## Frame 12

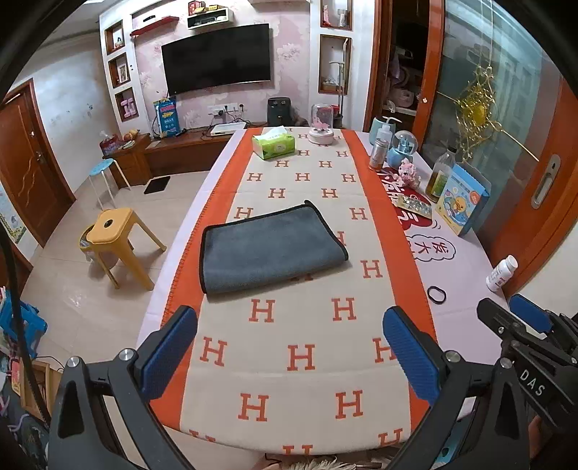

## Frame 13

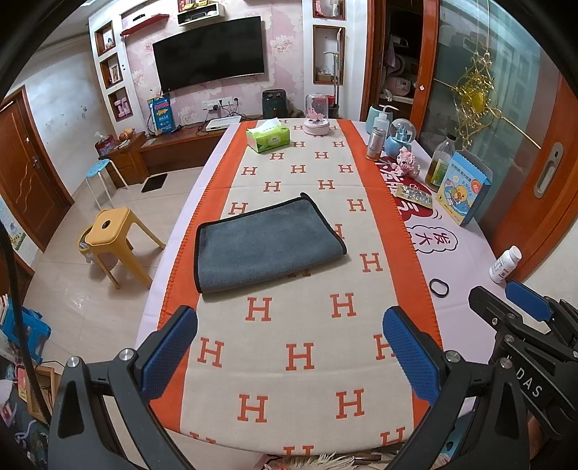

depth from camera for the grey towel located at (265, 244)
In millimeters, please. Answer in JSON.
{"estimate_mm": 457}
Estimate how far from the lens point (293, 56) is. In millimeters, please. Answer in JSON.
{"estimate_mm": 1521}
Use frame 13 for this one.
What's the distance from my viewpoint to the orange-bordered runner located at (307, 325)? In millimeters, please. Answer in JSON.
{"estimate_mm": 360}
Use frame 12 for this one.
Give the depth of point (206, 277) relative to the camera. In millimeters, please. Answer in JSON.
{"estimate_mm": 398}
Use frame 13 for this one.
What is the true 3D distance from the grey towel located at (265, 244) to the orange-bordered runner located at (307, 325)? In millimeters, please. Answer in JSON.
{"estimate_mm": 187}
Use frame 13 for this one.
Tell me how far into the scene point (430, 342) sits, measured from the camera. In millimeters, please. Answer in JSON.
{"estimate_mm": 73}
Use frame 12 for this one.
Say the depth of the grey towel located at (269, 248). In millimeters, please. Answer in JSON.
{"estimate_mm": 472}
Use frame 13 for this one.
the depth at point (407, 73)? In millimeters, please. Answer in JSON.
{"estimate_mm": 1227}
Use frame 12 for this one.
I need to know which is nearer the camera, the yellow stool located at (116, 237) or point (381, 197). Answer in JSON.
{"estimate": "point (381, 197)"}
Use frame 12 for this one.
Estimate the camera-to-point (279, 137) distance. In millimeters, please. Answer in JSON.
{"estimate_mm": 737}
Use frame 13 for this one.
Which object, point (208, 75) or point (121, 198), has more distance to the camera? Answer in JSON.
{"estimate": "point (121, 198)"}
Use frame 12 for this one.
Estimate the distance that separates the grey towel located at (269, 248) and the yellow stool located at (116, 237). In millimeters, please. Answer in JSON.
{"estimate_mm": 1014}
